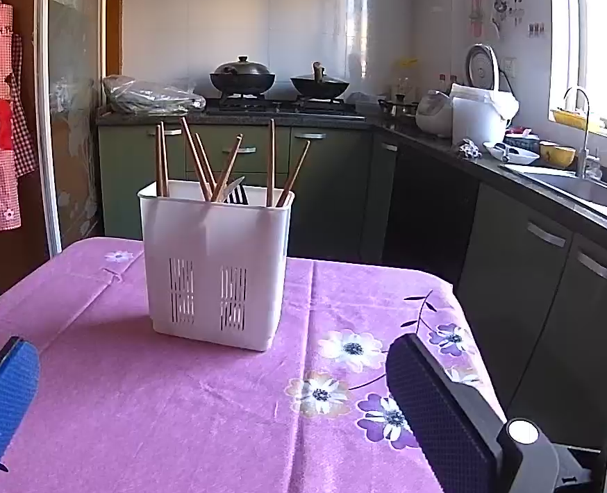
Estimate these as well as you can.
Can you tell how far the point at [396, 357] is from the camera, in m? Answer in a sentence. In this image, the depth of the point at [396, 357] is roughly 0.113m.
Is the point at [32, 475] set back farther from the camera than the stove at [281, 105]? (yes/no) no
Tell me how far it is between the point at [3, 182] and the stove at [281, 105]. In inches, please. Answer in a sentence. The distance separating the point at [3, 182] and the stove at [281, 105] is roughly 52.4in.
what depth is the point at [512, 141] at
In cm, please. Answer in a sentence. From the viewpoint of this photo, the point at [512, 141] is 137.4cm away.
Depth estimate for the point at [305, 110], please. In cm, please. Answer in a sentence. The z-distance from the camera to the point at [305, 110] is 201.7cm.
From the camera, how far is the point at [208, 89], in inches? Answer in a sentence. The range from the camera to the point at [208, 89] is 86.9in.
